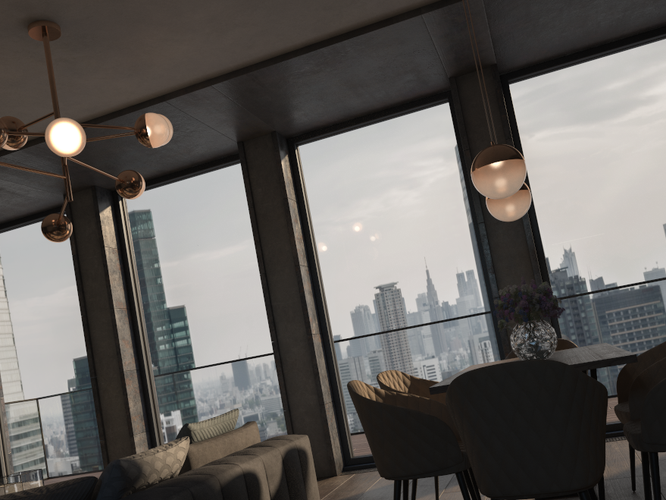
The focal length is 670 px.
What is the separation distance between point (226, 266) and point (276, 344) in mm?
999

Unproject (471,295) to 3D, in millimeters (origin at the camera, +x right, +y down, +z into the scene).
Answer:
(1153, 380, 5560)

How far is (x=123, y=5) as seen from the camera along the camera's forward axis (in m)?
3.79

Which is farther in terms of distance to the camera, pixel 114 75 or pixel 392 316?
pixel 392 316

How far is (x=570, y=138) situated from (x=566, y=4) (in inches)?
45.0

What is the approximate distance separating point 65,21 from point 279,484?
277 cm

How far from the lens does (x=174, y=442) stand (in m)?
2.76

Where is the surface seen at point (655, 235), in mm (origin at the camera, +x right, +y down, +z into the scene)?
(2477, -107, 5175)

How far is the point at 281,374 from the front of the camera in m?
5.70

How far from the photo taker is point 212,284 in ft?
20.7

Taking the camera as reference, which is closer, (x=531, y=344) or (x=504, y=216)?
(x=531, y=344)

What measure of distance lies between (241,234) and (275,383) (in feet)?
4.65

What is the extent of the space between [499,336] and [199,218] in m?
3.00

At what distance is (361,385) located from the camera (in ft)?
10.5

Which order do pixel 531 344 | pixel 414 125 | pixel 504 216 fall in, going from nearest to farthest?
pixel 531 344
pixel 504 216
pixel 414 125

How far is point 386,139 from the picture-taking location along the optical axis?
5.93 metres

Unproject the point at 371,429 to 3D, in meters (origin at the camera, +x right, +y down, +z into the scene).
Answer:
(0.17, 0.79, 2.88)

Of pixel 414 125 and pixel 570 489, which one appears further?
pixel 414 125

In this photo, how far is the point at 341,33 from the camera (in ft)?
15.0

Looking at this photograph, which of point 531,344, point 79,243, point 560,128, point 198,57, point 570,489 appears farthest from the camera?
point 79,243

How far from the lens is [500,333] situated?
5.17m

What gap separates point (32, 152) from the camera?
214 inches

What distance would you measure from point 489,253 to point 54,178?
3.88 m
